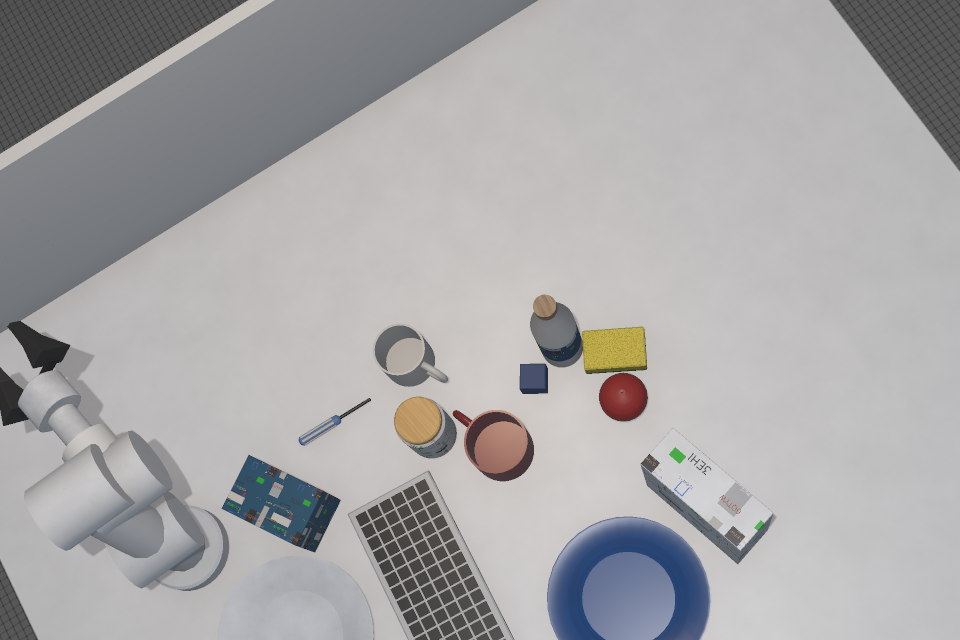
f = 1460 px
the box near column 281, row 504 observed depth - 1.98 m
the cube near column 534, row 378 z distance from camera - 2.03 m
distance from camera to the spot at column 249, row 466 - 2.00 m
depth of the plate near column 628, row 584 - 1.98 m
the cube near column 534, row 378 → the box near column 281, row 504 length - 0.39 m
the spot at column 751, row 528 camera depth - 1.78 m
